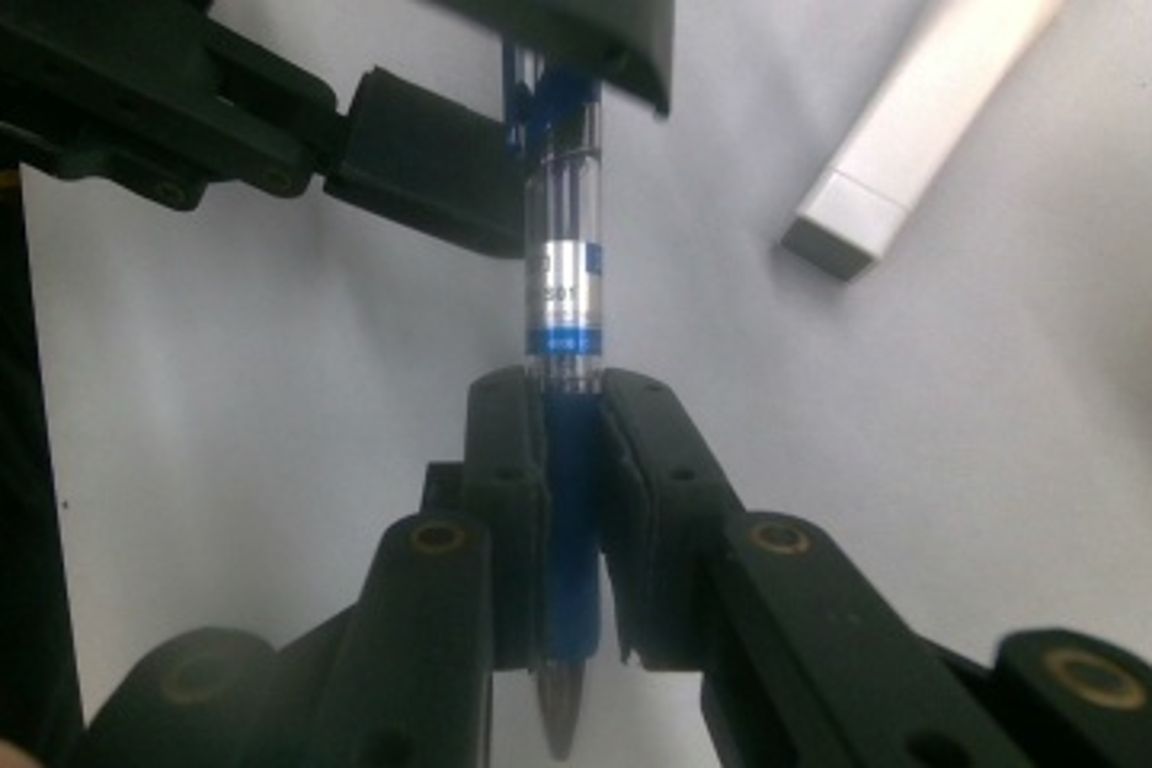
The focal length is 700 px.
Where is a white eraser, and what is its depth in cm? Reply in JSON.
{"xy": [971, 40], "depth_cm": 14.1}
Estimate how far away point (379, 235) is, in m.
0.17
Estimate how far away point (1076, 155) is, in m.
0.15
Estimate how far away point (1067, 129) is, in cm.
15.5
